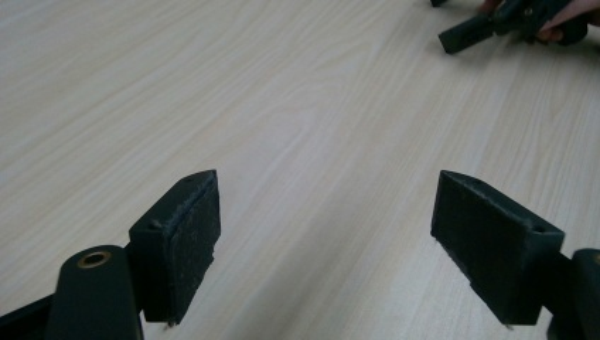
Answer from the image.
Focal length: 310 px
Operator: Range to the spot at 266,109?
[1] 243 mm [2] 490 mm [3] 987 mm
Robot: [1] 243 mm
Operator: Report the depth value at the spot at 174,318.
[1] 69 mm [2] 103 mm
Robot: [1] 69 mm
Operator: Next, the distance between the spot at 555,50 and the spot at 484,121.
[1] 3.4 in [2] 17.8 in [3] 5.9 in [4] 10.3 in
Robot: [3] 5.9 in
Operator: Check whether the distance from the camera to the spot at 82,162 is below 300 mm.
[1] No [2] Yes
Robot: [2] Yes
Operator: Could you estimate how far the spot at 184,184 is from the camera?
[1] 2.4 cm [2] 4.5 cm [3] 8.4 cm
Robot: [3] 8.4 cm
